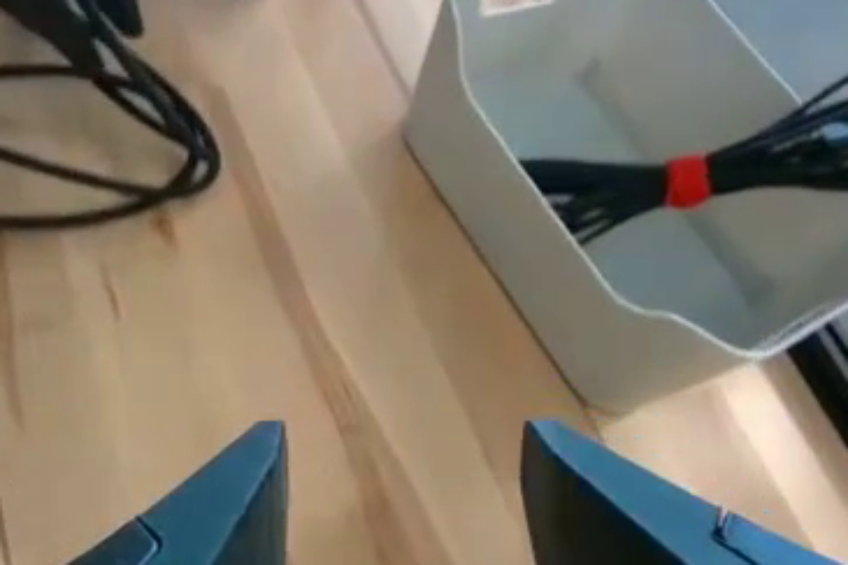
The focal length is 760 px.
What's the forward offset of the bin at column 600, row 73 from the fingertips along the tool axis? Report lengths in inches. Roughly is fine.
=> 13 in
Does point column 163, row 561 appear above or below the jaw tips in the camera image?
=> Below
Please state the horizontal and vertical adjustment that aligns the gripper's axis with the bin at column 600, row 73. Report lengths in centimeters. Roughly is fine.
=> Right by 12 cm / up by 5 cm
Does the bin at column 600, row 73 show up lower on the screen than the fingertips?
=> No
